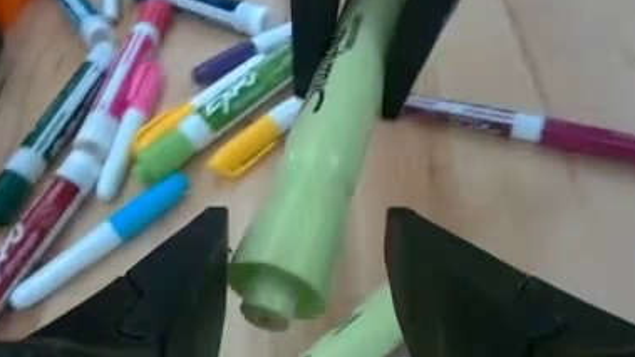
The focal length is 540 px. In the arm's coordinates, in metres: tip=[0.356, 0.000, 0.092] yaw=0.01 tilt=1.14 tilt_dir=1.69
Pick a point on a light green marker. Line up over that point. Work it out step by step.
Light green marker: pixel (289, 247)
Going straight down, the gripper lands at: (311, 235)
Error right in the picture ≈ -0.002 m
Error up in the picture ≈ -0.013 m
Picture right, in the arm's axes = (cos(yaw), sin(yaw)) = (cos(0.01), sin(0.01)) = (1.000, 0.010)
Picture up, in the arm's axes = (-sin(yaw), cos(yaw)) = (-0.010, 1.000)
Move = error right * picture right + error up * picture up = -0.002 * (1.000, 0.010) + (-0.013) * (-0.010, 1.000) = (-0.002, -0.013) m
New position = tip + move = (0.356, 0.000) + (-0.002, -0.013) = (0.354, -0.013) m
Length of the move = sqrt((-0.002)^2 + (-0.013)^2) = 0.013 m
Lined up before the move (within 0.02 m)? 0.013 < 0.02, so yes
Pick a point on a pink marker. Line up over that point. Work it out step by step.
Pink marker: pixel (568, 136)
Going straight down, the gripper lands at: (311, 235)
Error right in the picture ≈ 0.097 m
Error up in the picture ≈ 0.094 m
Picture right, in the arm's axes = (cos(yaw), sin(yaw)) = (cos(0.01), sin(0.01)) = (1.000, 0.010)
Picture up, in the arm's axes = (-sin(yaw), cos(yaw)) = (-0.010, 1.000)
Move = error right * picture right + error up * picture up = 0.097 * (1.000, 0.010) + 0.094 * (-0.010, 1.000) = (0.096, 0.095) m
New position = tip + move = (0.356, 0.000) + (0.096, 0.095) = (0.452, 0.095) m
Length of the move = sqrt(0.096^2 + 0.095^2) = 0.135 m
Lined up before the move (within 0.02 m)? 0.135 >= 0.02, so no
